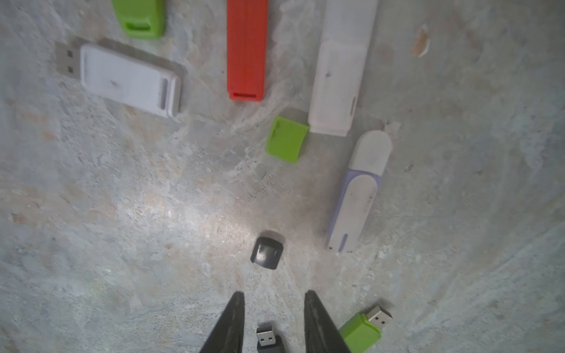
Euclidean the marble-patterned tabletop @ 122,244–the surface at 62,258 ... 4.5 centimeters
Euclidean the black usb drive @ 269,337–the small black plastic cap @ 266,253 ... 7.3 centimeters
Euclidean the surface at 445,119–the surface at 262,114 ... 9.8 centimeters
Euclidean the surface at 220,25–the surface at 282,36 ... 3.0 centimeters
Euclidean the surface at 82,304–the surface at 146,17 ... 18.4 centimeters
